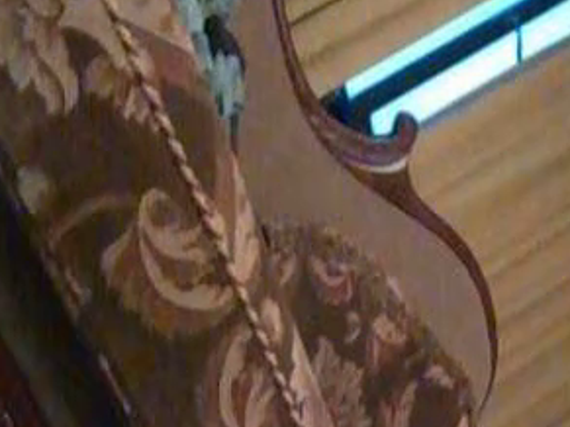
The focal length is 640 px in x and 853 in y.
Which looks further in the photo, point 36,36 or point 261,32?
point 261,32

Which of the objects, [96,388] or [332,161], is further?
[332,161]

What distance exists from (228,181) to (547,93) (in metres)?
2.087

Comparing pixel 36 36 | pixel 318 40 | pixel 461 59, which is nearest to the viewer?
pixel 36 36

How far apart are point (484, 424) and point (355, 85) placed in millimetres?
1305

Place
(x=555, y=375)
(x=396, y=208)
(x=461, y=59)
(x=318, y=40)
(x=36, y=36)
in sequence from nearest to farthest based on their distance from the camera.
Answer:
(x=36, y=36) → (x=396, y=208) → (x=318, y=40) → (x=461, y=59) → (x=555, y=375)

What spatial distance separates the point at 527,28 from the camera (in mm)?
2468

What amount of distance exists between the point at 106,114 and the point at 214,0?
70.5cm

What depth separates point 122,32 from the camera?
2.246 ft

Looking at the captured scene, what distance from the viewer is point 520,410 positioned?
2.801 meters

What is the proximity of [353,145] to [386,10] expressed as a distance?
2.054ft

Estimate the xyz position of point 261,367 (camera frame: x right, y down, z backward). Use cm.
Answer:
(-2.7, 14.0, -77.6)

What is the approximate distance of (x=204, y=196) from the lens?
73.4 centimetres

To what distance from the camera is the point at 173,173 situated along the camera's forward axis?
71.3cm

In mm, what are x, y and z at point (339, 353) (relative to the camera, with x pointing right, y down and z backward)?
(131, 247, -1483)

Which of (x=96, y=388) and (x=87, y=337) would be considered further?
(x=96, y=388)

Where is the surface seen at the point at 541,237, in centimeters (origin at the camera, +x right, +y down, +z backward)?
(110.0, 7.3, -261.9)

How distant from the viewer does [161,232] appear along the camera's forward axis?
2.350ft

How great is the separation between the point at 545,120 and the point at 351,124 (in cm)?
81.6

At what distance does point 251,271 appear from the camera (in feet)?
2.543

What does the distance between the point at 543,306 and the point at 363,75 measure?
114.5 centimetres

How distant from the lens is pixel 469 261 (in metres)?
1.989

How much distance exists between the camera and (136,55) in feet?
2.271
